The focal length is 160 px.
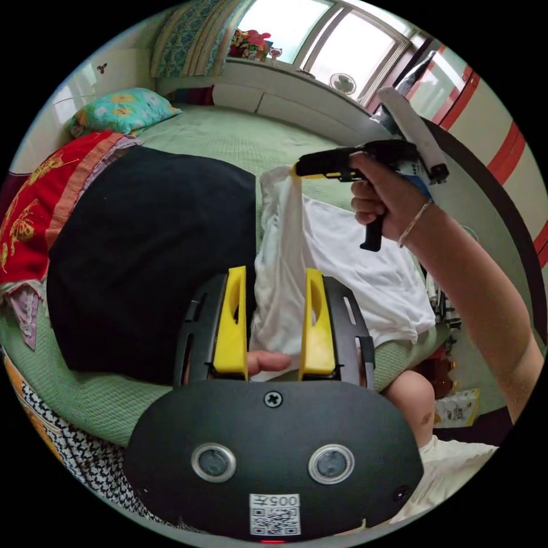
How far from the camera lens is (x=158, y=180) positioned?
0.226m

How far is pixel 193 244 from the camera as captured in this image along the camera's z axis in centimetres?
22.7

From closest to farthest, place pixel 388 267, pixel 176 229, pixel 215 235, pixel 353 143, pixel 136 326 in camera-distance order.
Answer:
pixel 136 326
pixel 176 229
pixel 215 235
pixel 388 267
pixel 353 143

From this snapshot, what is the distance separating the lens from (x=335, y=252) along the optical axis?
0.401 meters

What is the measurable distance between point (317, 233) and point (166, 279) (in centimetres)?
35.6

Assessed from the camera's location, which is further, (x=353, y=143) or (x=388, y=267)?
(x=353, y=143)

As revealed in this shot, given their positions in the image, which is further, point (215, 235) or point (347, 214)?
point (347, 214)

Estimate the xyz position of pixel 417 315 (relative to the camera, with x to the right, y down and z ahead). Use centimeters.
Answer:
(47.2, 12.4, 40.7)

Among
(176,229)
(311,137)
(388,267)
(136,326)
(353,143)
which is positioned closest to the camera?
(136,326)

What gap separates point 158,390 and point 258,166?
637mm

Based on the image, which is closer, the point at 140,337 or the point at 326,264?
the point at 140,337

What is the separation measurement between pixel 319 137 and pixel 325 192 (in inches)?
47.52

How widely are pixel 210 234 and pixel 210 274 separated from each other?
0.073m

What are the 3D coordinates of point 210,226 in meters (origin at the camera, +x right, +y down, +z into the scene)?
(-0.115, -0.091, 0.255)

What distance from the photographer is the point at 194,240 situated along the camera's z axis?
0.756 ft

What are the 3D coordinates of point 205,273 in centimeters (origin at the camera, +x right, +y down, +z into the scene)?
(-10.6, -0.9, 22.5)

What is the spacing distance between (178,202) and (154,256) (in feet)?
0.367

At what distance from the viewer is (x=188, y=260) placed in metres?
0.216

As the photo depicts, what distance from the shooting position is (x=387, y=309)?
1.187 feet

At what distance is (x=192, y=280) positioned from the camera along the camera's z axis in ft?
0.694

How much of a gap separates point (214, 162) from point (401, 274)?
0.677m

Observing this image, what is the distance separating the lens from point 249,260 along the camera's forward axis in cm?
28.4

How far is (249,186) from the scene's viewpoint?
1.216 feet
